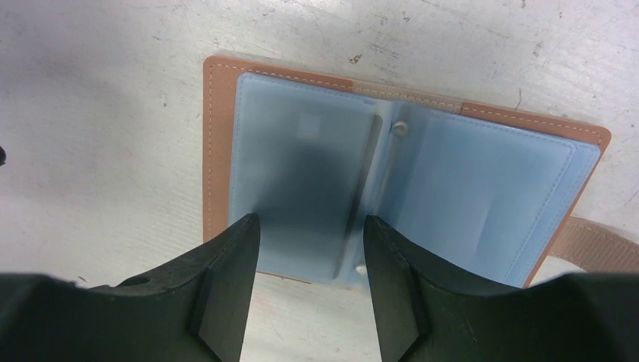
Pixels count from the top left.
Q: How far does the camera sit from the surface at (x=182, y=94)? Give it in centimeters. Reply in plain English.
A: From the lens, the surface at (x=182, y=94) is about 14 centimeters away.
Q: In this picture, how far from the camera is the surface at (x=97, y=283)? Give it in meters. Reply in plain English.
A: The surface at (x=97, y=283) lies at roughly 0.19 meters from the camera.
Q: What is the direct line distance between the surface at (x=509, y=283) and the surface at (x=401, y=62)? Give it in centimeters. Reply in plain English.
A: In the real scene, the surface at (x=509, y=283) and the surface at (x=401, y=62) are separated by 11 centimeters, point to point.
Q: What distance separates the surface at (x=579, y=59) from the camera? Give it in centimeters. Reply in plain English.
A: From the lens, the surface at (x=579, y=59) is about 12 centimeters away.
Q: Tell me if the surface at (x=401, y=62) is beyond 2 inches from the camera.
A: Yes.
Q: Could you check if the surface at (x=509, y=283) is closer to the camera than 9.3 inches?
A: Yes.
